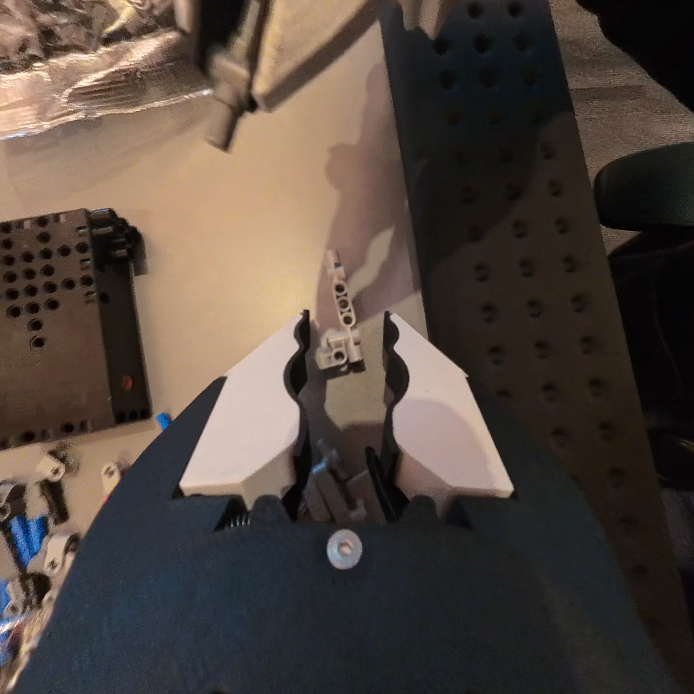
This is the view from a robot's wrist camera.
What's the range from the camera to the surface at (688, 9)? 13 centimetres
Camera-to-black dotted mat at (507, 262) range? 15 centimetres
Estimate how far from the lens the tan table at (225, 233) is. 17 centimetres
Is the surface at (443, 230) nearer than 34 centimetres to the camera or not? Yes
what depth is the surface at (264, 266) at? 16 centimetres
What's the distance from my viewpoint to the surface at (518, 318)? 15 centimetres
